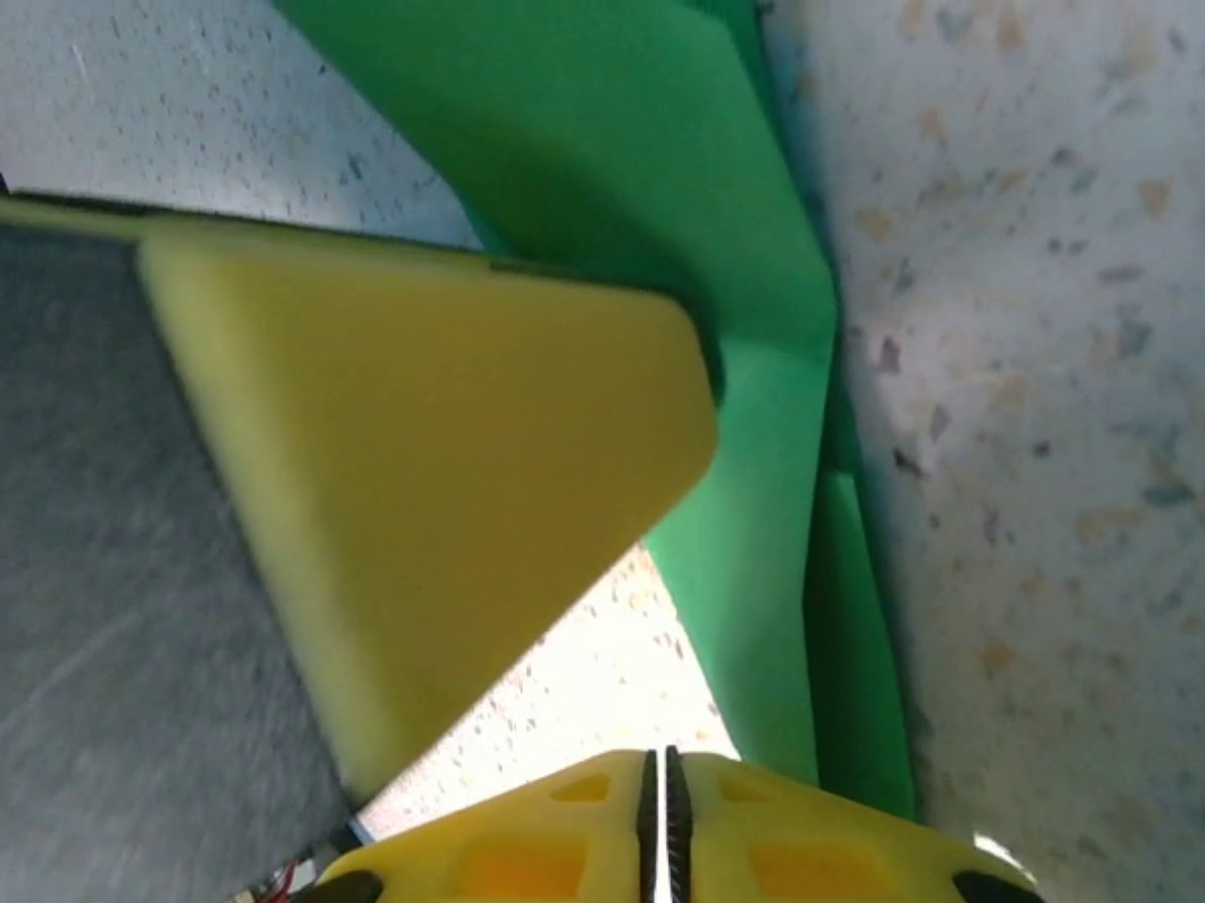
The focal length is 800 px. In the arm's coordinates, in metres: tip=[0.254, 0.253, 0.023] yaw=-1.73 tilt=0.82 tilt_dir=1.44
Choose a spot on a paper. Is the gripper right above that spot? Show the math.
Paper: at (669, 266)
Going straight down, the gripper lands at: (739, 731)
Offset right in the picture ≈ -0.011 m
Offset up in the picture ≈ 0.057 m
Picture right, in the arm's axes = (cos(yaw), sin(yaw)) = (cos(-1.73), sin(-1.73)) = (-0.159, -0.987)
Picture up, in the arm's axes = (-sin(yaw), cos(yaw)) = (0.987, -0.159)
Move = offset right * picture right + offset up * picture up = -0.011 * (-0.159, -0.987) + 0.057 * (0.987, -0.159) = (0.058, 0.002) m
New position = tip + move = (0.254, 0.253) + (0.058, 0.002) = (0.312, 0.255) m
Distance to move = sqrt(0.058^2 + 0.002^2) = 0.058 m
Lined up (within 0.02 m)? 0.058 >= 0.02, so no
